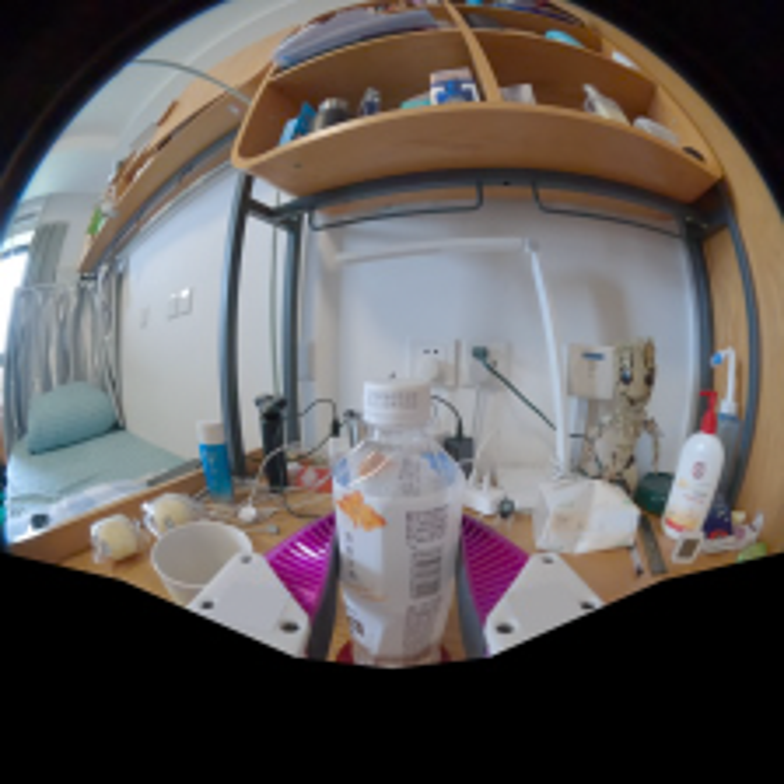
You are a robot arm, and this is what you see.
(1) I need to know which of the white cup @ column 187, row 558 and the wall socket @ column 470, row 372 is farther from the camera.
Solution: The wall socket is more distant.
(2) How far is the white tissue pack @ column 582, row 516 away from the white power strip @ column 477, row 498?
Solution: ~15.0cm
